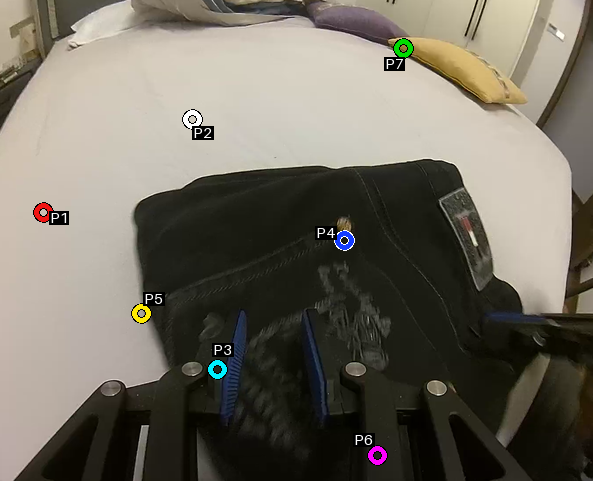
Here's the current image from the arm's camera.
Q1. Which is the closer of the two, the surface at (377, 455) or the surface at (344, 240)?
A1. the surface at (377, 455)

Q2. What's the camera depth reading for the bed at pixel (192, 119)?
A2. 10.8 inches

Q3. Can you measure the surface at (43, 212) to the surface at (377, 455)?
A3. 11.7 inches

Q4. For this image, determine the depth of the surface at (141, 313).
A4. 5.5 inches

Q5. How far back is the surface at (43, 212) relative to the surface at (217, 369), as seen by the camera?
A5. 3.9 inches

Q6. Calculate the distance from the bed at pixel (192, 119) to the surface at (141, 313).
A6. 9.1 inches

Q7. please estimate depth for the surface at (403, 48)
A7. 28.3 inches

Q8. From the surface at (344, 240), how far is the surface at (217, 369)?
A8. 4.7 inches

